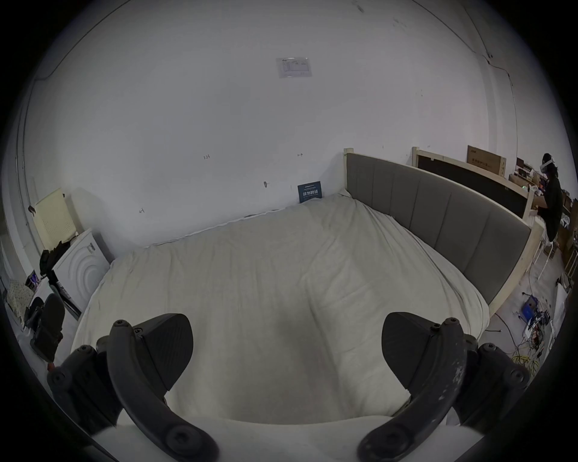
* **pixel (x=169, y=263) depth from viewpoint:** 0.781 m.
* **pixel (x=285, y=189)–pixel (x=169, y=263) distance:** 0.892 m.
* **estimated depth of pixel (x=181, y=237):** 1.149 m.
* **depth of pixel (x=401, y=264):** 0.538 m.
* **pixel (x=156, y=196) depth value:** 0.966 m.
